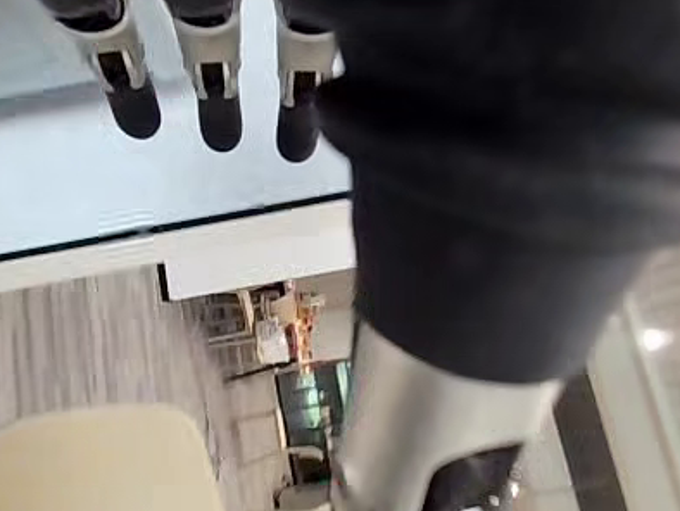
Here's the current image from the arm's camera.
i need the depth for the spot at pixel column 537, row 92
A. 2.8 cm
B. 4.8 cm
B
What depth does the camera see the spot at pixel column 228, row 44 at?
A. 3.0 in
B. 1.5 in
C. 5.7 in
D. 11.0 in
C
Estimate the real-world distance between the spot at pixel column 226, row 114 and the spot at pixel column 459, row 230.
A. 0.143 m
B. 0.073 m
A
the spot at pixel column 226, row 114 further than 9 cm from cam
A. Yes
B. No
A
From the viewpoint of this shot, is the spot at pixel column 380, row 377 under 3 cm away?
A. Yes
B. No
B
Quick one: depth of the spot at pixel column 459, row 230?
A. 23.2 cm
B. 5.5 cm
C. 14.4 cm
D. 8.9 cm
B
